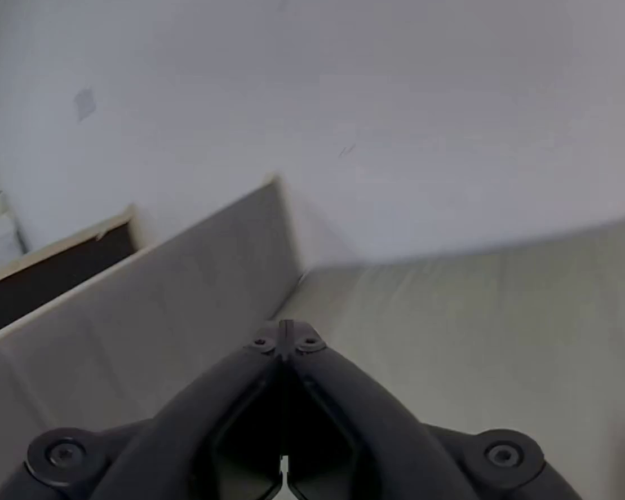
Prompt: Estimate the real-world distance between the surface at 292,288 and the surface at 12,234. In cm, please.
Response: About 325.9 cm, straight-line.

Prompt: What's the spatial distance between the surface at 169,86 and the surface at 100,376? In cm, please.
Response: Close to 115.9 cm.

Prompt: Need depth of the surface at 100,376 from the camera. In cm, please.
Response: About 46.6 cm from the camera.

Prompt: How far would I have to move to get from the surface at 119,86 to the surface at 3,178 in a straight line? In cm, please.
Response: About 254.5 cm apart.

Prompt: What's the distance to the surface at 119,86 from the camera position? In cm, please.
Response: Around 122.0 cm.

Prompt: Where along the depth axis is the surface at 12,234, counting from the camera? In cm, please.
Response: 234.1 cm.

Prompt: I'm trying to figure out if the surface at 169,86 or the surface at 531,275 is closer to the camera. Which?
Response: the surface at 531,275

